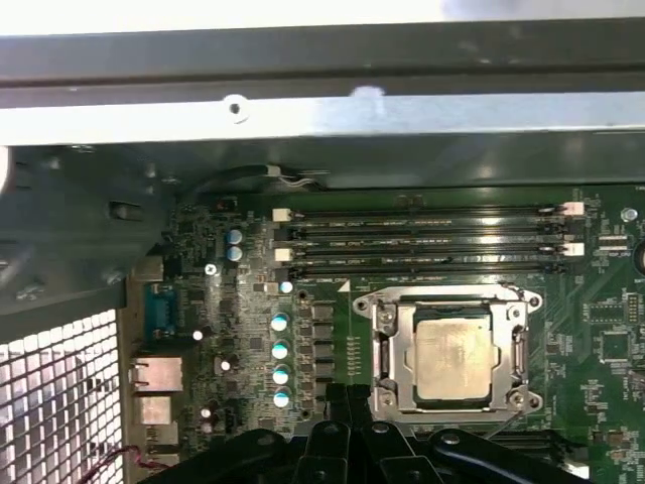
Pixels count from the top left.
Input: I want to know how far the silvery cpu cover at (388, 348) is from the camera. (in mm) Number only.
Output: 214
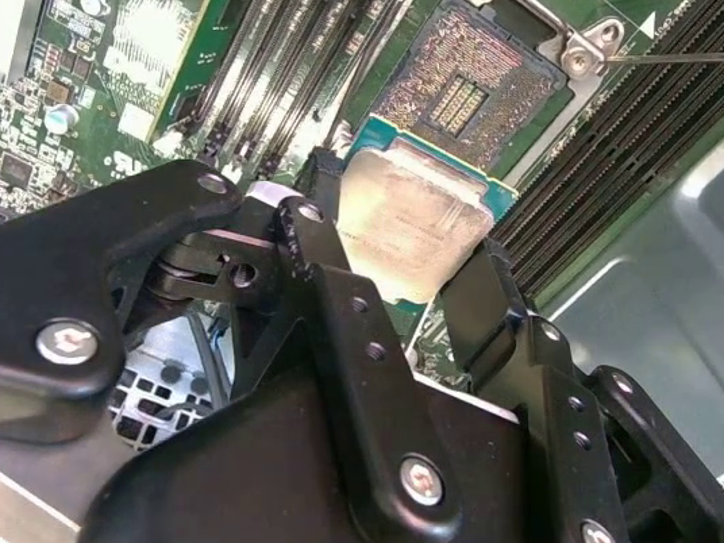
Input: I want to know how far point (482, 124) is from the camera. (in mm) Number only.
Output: 190
